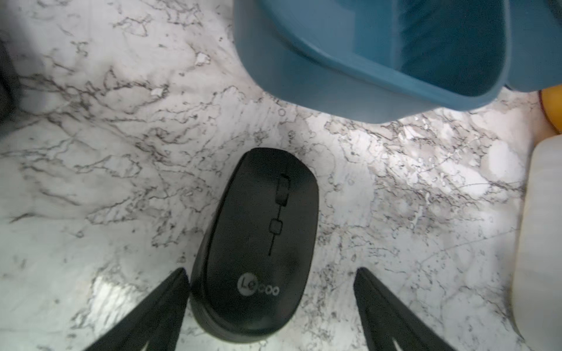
<question>Estimate the distance from the camera to pixel (264, 233). Reply in plain English.</question>
<answer>Its depth is about 97 millimeters.</answer>
<question>What's the distance from my viewpoint to pixel (241, 139)? Reply in plain English.</question>
<answer>The camera is 130 millimeters from pixel (241, 139).</answer>
<question>I need to know which is nearer the camera, pixel (508, 242) or pixel (344, 69). Reply in plain English.</question>
<answer>pixel (344, 69)</answer>
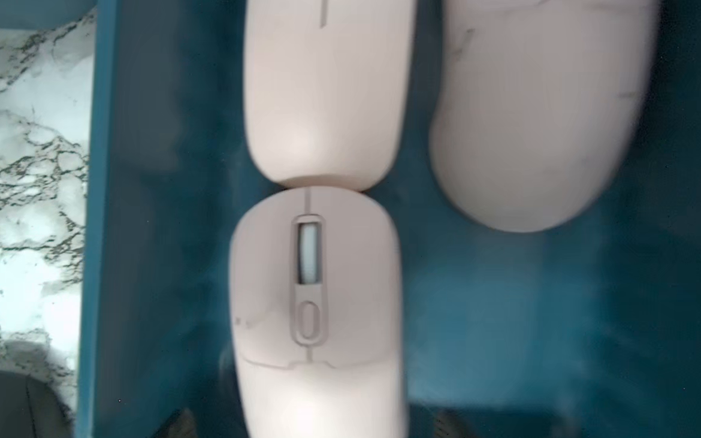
<question>Estimate the distance from the camera to pixel (588, 128). Reply in plain English.</question>
<answer>Its depth is about 121 millimeters.</answer>
<question>What's the distance from my viewpoint to pixel (205, 181)? Reply in plain English.</question>
<answer>The camera is 147 millimeters from pixel (205, 181).</answer>
<question>I need to know which is nearer the camera, pixel (446, 329) or pixel (340, 263). Reply in plain English.</question>
<answer>pixel (340, 263)</answer>
